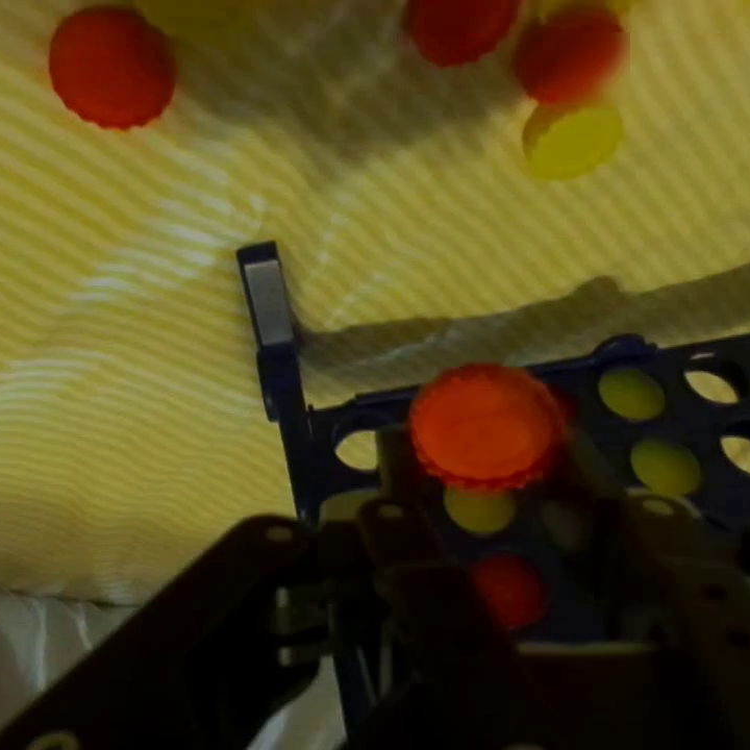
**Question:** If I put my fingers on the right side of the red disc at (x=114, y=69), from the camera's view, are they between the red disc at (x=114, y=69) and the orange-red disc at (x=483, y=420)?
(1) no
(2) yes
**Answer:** 2

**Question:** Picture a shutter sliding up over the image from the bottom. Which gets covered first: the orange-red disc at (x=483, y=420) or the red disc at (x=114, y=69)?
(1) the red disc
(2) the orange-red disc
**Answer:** 2

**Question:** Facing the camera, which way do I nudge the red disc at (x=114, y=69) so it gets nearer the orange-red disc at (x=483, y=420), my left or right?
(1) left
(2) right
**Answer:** 1

